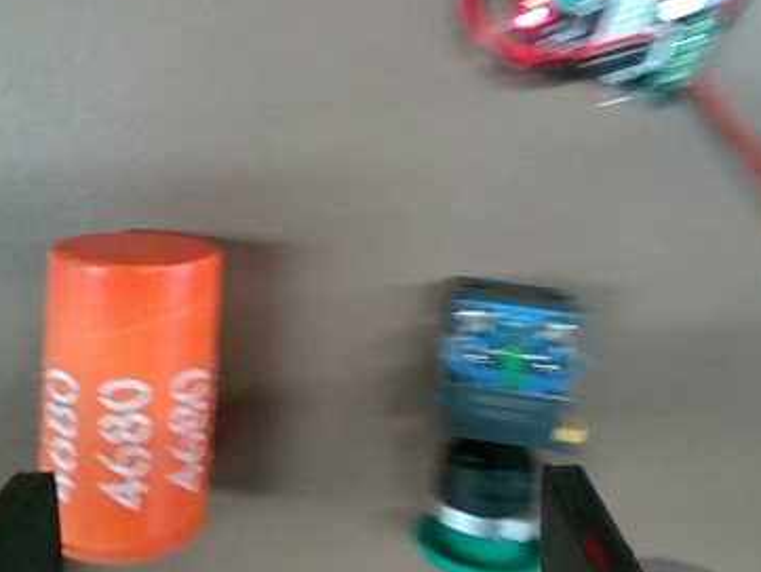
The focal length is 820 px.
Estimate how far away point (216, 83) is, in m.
0.242
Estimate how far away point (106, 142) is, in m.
0.246
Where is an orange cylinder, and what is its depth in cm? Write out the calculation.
Position in the image: (129, 391)
Edge pixels: (42, 393), (215, 402)
Apparent size = √((215 − 42)² + (402 − 393)²) = 173 px
Real size ≈ 4.4 cm
Distance = focal length × real size ÷ apparent size = 820 × 4.4 ÷ 173 = 20.9 cm
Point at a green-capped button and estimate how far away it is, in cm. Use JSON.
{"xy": [500, 433], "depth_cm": 22.1}
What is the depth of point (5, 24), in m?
0.245
